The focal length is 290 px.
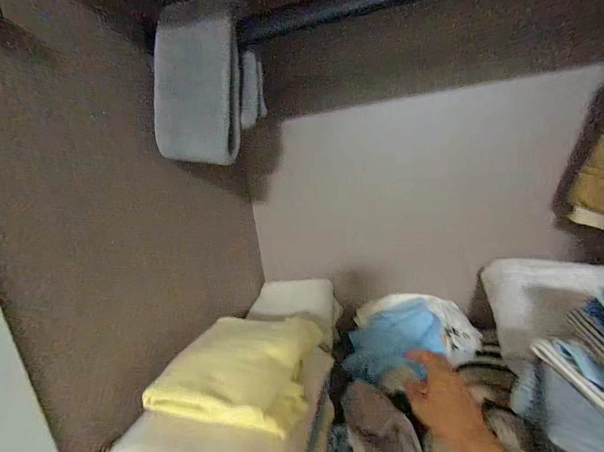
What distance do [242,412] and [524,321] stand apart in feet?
1.567

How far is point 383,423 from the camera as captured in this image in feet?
1.628

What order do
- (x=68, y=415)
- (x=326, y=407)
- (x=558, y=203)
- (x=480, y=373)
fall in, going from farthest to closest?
(x=558, y=203), (x=480, y=373), (x=326, y=407), (x=68, y=415)

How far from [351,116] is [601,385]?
0.712 meters

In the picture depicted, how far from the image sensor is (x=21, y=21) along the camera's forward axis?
0.307 metres

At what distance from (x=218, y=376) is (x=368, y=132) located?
71.9 cm

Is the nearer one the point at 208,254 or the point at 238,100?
the point at 238,100

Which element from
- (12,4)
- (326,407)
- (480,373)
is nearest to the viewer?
(12,4)

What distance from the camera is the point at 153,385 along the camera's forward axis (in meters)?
0.392

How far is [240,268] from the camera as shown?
2.262ft

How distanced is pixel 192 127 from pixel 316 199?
0.499m

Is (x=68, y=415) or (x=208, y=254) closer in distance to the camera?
(x=68, y=415)

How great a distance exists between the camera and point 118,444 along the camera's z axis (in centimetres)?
34.5

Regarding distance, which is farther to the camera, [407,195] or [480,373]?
[407,195]

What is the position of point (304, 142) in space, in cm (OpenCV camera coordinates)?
(0.7, -23.3, 81.8)

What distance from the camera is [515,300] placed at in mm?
533

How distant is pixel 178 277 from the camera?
0.522 meters

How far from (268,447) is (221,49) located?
1.640 ft

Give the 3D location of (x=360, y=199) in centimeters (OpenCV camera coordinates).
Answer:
(18.1, -8.0, 90.8)

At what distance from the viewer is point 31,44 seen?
0.318 metres

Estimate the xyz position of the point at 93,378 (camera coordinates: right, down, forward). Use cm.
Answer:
(-26.2, 19.2, 37.2)

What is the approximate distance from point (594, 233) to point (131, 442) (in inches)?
31.73

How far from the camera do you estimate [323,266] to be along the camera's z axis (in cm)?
92.2
